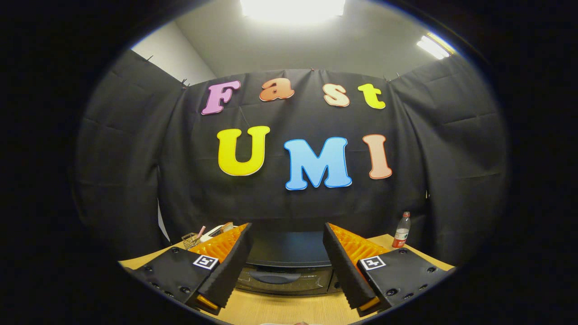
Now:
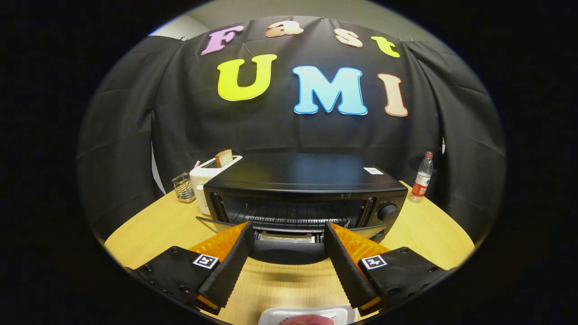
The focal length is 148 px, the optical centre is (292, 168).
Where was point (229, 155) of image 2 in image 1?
[231, 227]
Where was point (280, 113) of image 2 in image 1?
[274, 189]
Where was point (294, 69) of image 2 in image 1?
[285, 144]
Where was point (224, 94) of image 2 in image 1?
[224, 167]
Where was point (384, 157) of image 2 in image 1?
[369, 219]
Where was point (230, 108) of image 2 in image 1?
[230, 179]
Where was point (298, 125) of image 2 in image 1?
[289, 199]
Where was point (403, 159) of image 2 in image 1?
[390, 214]
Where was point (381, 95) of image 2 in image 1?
[365, 160]
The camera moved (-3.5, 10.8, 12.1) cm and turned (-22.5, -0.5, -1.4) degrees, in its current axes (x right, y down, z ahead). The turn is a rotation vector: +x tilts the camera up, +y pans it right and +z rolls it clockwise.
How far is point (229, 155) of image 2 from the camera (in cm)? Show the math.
Same point in image 1: (231, 227)
Lens distortion: too large to triangulate
Estimated depth ~ 48.8 cm
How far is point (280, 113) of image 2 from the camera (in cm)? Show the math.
Same point in image 1: (274, 189)
Lens distortion: too large to triangulate
Estimated depth ~ 64.7 cm
